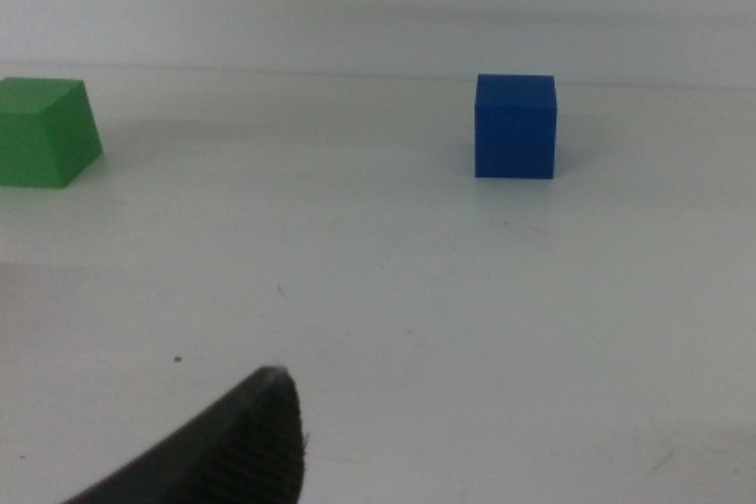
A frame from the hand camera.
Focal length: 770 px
If a detector's box for the blue cube at [517, 96] landed squarely on the green cube at [28, 120], is the box displaced to the left or right of where it belongs?
A. left B. right
Answer: A
Would a leftward swipe starting at the blue cube at [517, 96], as seen by the camera, head toward the green cube at [28, 120]?
A. no B. yes
Answer: B
